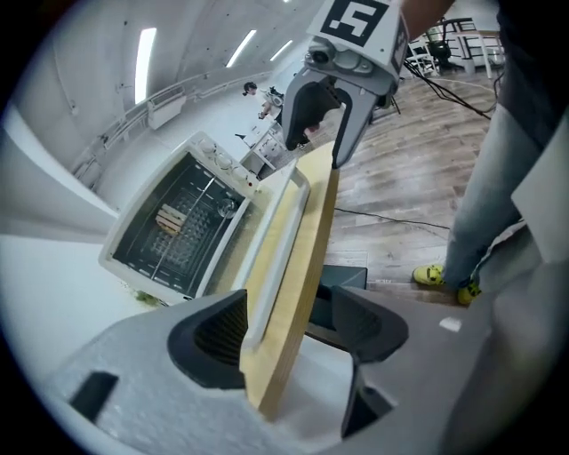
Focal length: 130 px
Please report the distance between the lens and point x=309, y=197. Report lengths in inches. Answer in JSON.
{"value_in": 9.4}
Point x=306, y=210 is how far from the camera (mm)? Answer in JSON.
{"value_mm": 226}
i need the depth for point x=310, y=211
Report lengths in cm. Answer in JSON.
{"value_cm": 21.5}
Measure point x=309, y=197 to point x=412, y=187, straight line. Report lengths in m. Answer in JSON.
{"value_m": 1.024}
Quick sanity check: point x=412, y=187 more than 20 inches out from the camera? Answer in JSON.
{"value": true}
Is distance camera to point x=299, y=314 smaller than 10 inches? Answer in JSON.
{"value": true}
